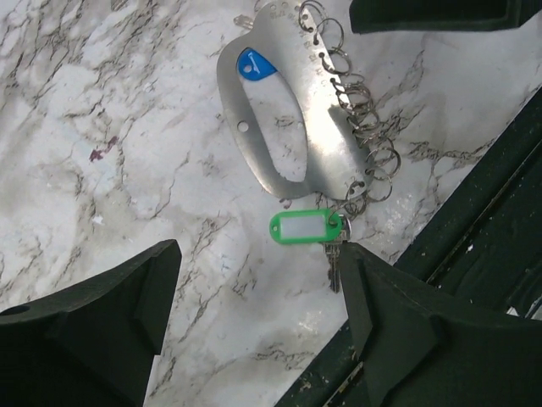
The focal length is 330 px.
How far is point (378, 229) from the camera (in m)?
0.231
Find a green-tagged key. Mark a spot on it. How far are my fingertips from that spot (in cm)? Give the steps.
Where the fingertips would meet: at (258, 249), depth ≈ 14.9 cm
Green-tagged key: at (317, 225), depth ≈ 23.0 cm
Ahead = object depth - fingertip depth = 23.0 - 14.9 = 8.1 cm
Right of the fingertips ≈ 3.7 cm
Down from the fingertips ≈ -0.7 cm
Straight-line distance = √(ahead² + right² + down²) = √(8.1² + 3.7² + (-0.7)²) = 8.9 cm
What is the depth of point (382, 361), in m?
0.094
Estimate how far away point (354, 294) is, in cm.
12.6
